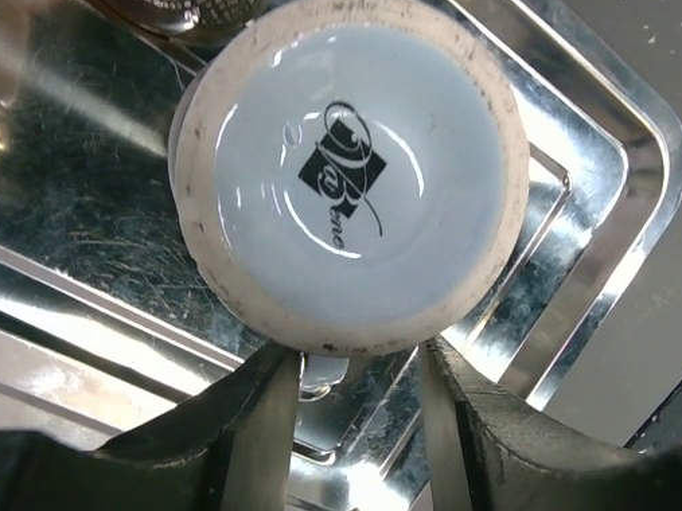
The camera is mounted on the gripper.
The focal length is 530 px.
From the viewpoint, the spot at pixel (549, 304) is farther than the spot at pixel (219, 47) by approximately 50mm.
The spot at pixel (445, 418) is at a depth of 100mm.
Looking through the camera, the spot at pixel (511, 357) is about 226mm away.
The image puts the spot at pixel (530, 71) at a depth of 197mm.
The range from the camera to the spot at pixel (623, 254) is 214mm.
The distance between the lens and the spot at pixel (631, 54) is 206mm.
